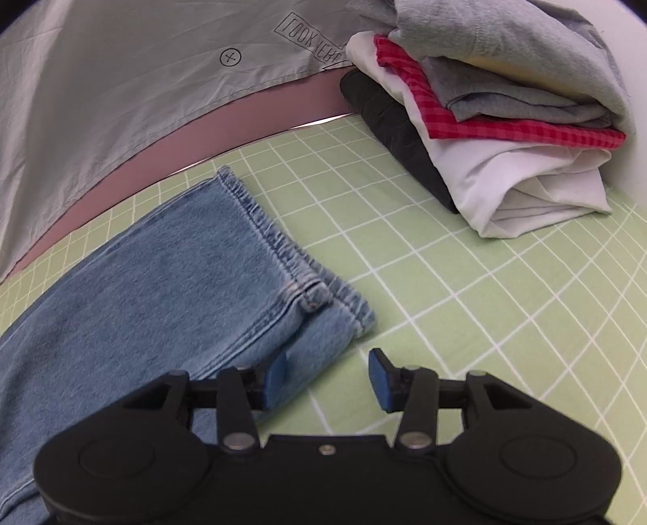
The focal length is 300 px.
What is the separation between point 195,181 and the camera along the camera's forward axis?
32.2cm

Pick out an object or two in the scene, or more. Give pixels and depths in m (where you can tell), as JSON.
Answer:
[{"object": "leg hems", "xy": [282, 250]}, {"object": "mat", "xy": [445, 282], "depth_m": 0.202}]

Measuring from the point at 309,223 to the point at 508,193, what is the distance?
0.566 feet

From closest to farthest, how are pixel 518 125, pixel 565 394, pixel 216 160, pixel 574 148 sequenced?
1. pixel 565 394
2. pixel 518 125
3. pixel 574 148
4. pixel 216 160

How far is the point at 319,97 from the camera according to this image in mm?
374

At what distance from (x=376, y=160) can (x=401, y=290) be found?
0.17m

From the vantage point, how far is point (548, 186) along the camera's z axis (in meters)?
0.22

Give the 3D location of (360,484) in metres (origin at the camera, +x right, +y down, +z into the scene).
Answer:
(0.005, 0.037, 0.045)

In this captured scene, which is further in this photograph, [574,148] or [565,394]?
[574,148]

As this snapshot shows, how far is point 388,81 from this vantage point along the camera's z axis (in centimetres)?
25.7

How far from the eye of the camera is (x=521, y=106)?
0.17 meters

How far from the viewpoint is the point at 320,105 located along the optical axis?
0.38 meters

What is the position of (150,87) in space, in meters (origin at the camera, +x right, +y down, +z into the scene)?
(-0.226, -0.241, 0.271)

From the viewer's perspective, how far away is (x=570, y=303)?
177mm

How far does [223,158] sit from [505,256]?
1.108 feet

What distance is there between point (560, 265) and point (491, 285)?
8.0cm

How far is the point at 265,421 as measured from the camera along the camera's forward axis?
154 mm

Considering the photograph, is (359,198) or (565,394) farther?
(359,198)
